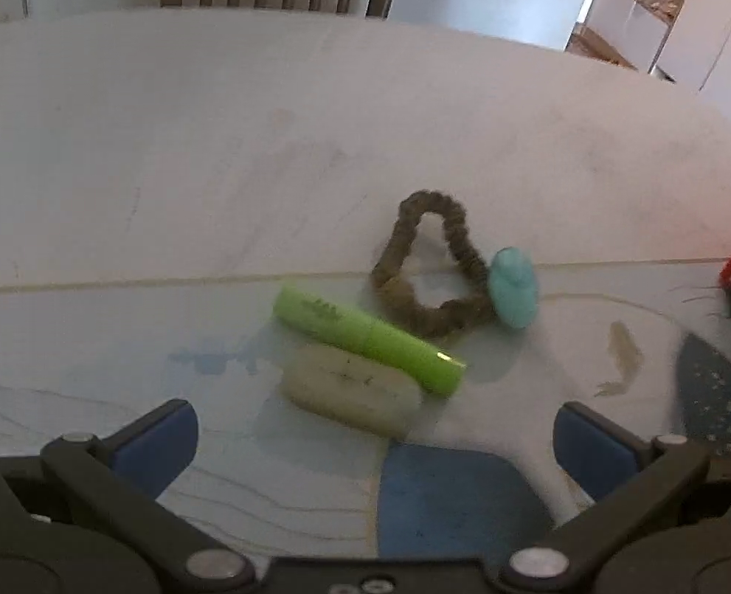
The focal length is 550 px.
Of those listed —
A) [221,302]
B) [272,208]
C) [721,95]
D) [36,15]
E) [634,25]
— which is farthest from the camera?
[634,25]

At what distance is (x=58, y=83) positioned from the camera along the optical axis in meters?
0.311

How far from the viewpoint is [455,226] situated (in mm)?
261

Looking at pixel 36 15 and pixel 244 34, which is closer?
pixel 244 34

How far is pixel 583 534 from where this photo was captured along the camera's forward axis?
6.4cm

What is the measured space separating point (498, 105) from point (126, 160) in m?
0.263

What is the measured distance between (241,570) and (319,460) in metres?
0.136

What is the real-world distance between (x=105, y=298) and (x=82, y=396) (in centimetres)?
4.8

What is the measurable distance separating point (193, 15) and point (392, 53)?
169 millimetres

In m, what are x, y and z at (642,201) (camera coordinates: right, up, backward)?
(0.193, 0.066, -0.345)

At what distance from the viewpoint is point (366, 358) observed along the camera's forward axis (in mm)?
214

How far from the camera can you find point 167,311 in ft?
0.721

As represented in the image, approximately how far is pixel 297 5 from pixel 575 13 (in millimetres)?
706

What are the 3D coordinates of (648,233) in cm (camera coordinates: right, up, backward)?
(18.3, 4.0, -32.2)

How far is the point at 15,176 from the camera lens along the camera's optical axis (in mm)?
251

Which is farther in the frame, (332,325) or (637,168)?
(637,168)

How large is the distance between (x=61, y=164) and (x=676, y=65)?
2.664 meters

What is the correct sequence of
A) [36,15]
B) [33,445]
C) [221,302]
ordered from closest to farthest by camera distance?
[33,445] < [221,302] < [36,15]

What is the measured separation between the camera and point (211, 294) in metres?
0.230

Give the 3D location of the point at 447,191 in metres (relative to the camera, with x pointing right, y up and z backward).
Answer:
(0.046, 0.059, -0.305)

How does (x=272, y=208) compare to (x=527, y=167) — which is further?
(x=527, y=167)

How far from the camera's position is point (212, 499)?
175mm

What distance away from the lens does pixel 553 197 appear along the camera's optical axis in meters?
0.323
